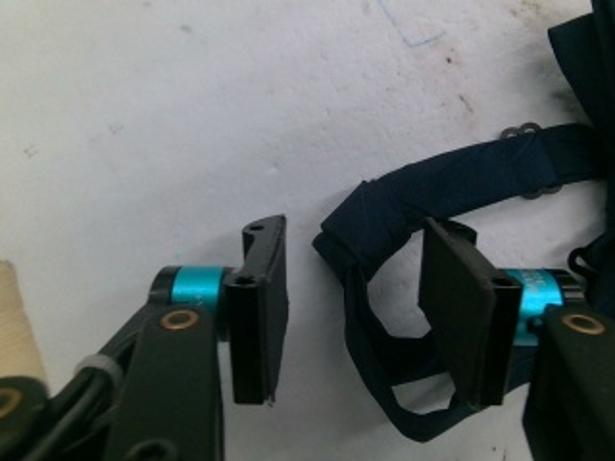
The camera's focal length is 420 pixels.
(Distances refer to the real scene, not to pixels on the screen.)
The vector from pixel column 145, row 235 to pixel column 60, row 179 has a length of three centimetres.
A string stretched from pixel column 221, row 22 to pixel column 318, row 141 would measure five centimetres.
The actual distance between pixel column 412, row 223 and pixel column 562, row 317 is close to five centimetres.
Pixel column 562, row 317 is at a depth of seven centimetres.
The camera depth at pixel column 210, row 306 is eight centimetres.
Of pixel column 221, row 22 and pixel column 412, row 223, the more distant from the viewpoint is pixel column 221, row 22.
